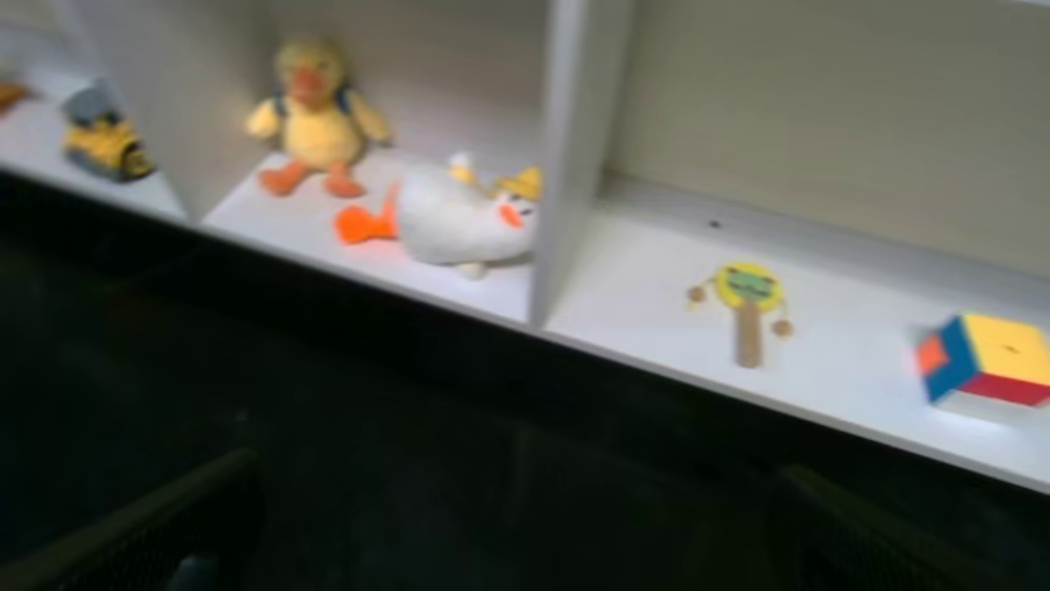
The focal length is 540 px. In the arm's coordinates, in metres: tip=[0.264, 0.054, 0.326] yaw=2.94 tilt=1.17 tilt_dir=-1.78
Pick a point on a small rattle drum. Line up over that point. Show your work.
Small rattle drum: at (747, 304)
Spot straight below the gripper: below the picture
Offset right in the picture ≈ 0.181 m
Offset up in the picture ≈ 0.229 m
Picture right, in the arm's axes = (cos(yaw), sin(yaw)) = (cos(2.94), sin(2.94)) = (-0.980, 0.200)
Picture up, in the arm's axes = (-sin(yaw), cos(yaw)) = (-0.200, -0.980)
Move = offset right × picture right + offset up × picture up = 0.181 × (-0.980, 0.200) + 0.229 × (-0.200, -0.980) = (-0.223, -0.188) m
Goal = tip + move = (0.264, 0.054) + (-0.223, -0.188) = (0.041, -0.134) m
Distance to move = √((-0.223)² + (-0.188)²) = 0.292 m
Lined up to begin with (within 0.02 m)? 0.292 ≥ 0.02, so no
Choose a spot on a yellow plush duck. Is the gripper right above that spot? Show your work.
Yellow plush duck: at (315, 107)
Spot straight below the gripper: below the picture
Offset right in the picture ≈ -0.179 m
Offset up in the picture ≈ 0.374 m
Picture right, in the arm's axes = (cos(yaw), sin(yaw)) = (cos(2.94), sin(2.94)) = (-0.980, 0.200)
Picture up, in the arm's axes = (-sin(yaw), cos(yaw)) = (-0.200, -0.980)
Move = offset right × picture right + offset up × picture up = -0.179 × (-0.980, 0.200) + 0.374 × (-0.200, -0.980) = (0.101, -0.402) m
Goal = tip + move = (0.264, 0.054) + (0.101, -0.402) = (0.365, -0.348) m
Distance to move = √(0.101² + (-0.402)²) = 0.414 m
Lined up (within 0.02 m)? 0.414 ≥ 0.02, so no
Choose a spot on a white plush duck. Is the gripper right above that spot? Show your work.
White plush duck: at (451, 214)
Spot straight below the gripper: below the picture
Offset right in the picture ≈ -0.051 m
Offset up in the picture ≈ 0.257 m
Picture right, in the arm's axes = (cos(yaw), sin(yaw)) = (cos(2.94), sin(2.94)) = (-0.980, 0.200)
Picture up, in the arm's axes = (-sin(yaw), cos(yaw)) = (-0.200, -0.980)
Move = offset right × picture right + offset up × picture up = -0.051 × (-0.980, 0.200) + 0.257 × (-0.200, -0.980) = (-0.001, -0.262) m
Goal = tip + move = (0.264, 0.054) + (-0.001, -0.262) = (0.263, -0.208) m
Distance to move = √((-0.001)² + (-0.262)²) = 0.262 m
Lined up (within 0.02 m)? 0.262 ≥ 0.02, so no
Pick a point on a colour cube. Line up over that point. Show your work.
Colour cube: at (985, 358)
Spot straight below the gripper: below the picture
Offset right in the picture ≈ 0.300 m
Offset up in the picture ≈ 0.153 m
Picture right, in the arm's axes = (cos(yaw), sin(yaw)) = (cos(2.94), sin(2.94)) = (-0.980, 0.200)
Picture up, in the arm's axes = (-sin(yaw), cos(yaw)) = (-0.200, -0.980)
Move = offset right × picture right + offset up × picture up = 0.300 × (-0.980, 0.200) + 0.153 × (-0.200, -0.980) = (-0.325, -0.090) m
Goal = tip + move = (0.264, 0.054) + (-0.325, -0.090) = (-0.061, -0.036) m
Distance to move = √((-0.325)² + (-0.090)²) = 0.337 m
Lined up to begin with (within 0.02 m)? 0.337 ≥ 0.02, so no
